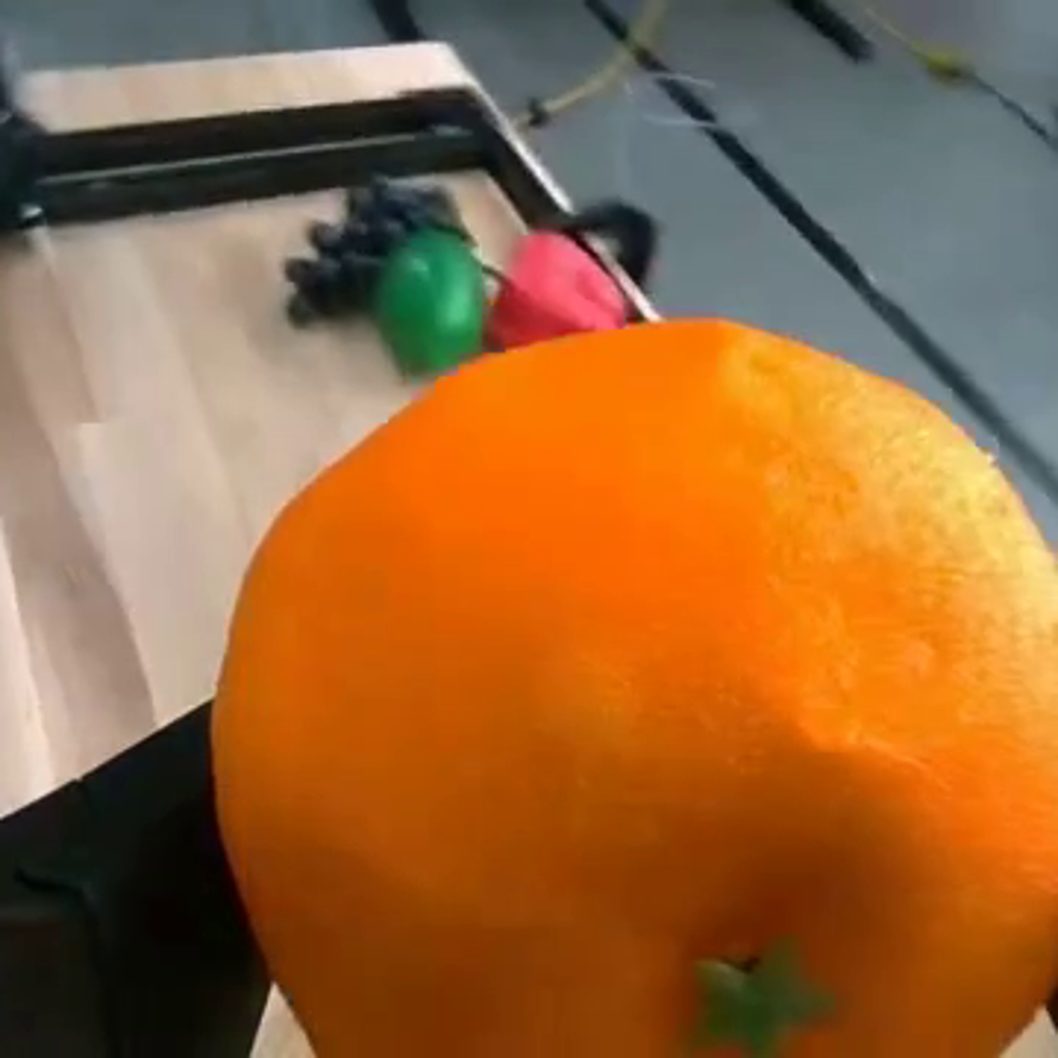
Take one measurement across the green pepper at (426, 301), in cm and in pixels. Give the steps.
Actual size: about 6.4 cm
Edge pixels: (377, 301), (486, 301)
Size in pixels = 486 - 377 = 109 px
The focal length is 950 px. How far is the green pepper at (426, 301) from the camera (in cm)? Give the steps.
Distance = focal length * actual size / size in pixels = 950 * 6.4 / 109 = 55.8 cm
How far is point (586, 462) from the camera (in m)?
0.070
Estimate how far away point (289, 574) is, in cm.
7.4
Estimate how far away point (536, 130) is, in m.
2.450
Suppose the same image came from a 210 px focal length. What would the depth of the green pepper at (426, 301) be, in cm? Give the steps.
Distance = focal length * actual size / size in pixels = 210 * 6.4 / 109 = 12.3 cm
